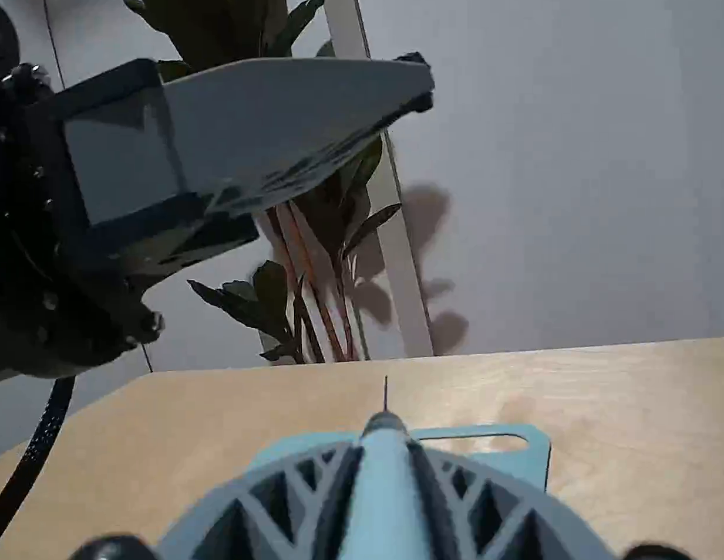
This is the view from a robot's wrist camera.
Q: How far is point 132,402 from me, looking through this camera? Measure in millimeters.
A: 567 mm
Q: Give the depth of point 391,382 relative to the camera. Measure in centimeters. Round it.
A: 45 cm
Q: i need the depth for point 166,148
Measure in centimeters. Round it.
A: 12 cm
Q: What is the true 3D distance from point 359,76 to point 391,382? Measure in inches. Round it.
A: 14 in
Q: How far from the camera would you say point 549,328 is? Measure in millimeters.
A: 1596 mm
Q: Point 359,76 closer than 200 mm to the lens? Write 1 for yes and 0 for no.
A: 1
